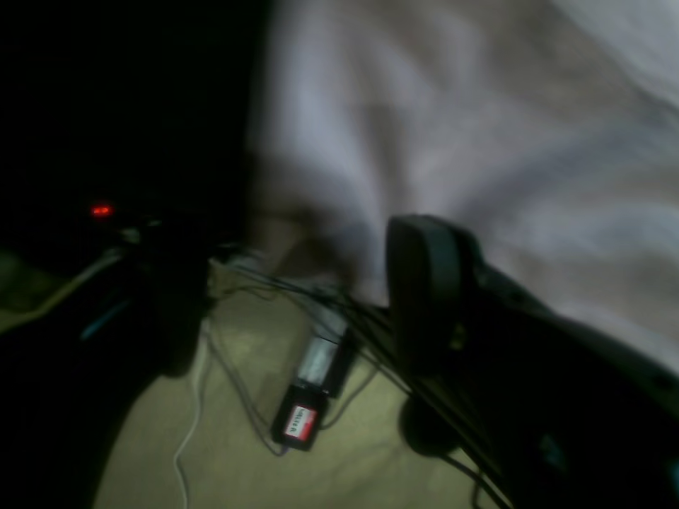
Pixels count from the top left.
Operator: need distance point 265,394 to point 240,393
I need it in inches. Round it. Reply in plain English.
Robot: Approximately 2 in.
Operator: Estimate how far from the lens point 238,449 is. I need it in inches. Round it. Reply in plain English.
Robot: The camera is 34 in from point 238,449.
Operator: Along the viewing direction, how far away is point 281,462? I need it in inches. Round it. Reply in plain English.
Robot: 35 in.
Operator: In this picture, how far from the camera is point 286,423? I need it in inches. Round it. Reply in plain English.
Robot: About 32 in from the camera.
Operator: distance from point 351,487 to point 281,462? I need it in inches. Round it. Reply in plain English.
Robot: Approximately 7 in.
